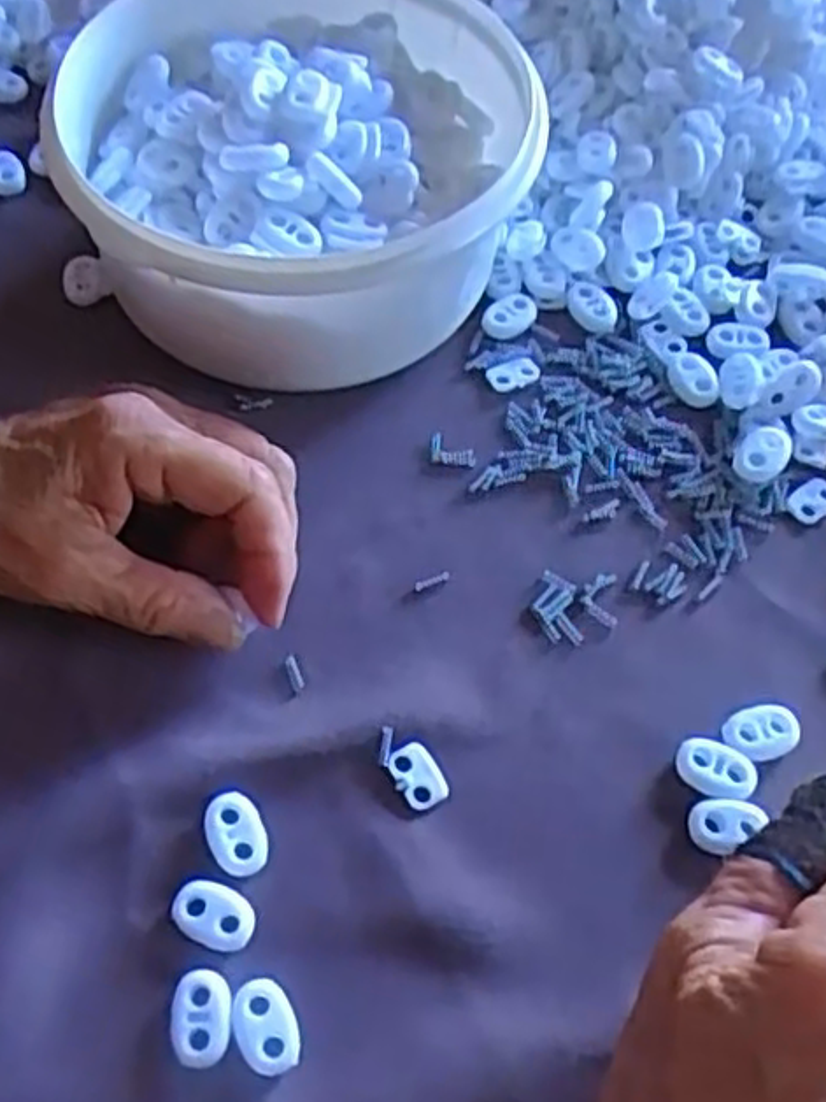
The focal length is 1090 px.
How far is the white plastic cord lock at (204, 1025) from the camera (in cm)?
28.0
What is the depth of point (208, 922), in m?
0.290
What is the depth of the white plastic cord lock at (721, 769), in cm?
31.5
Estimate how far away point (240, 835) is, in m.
0.301
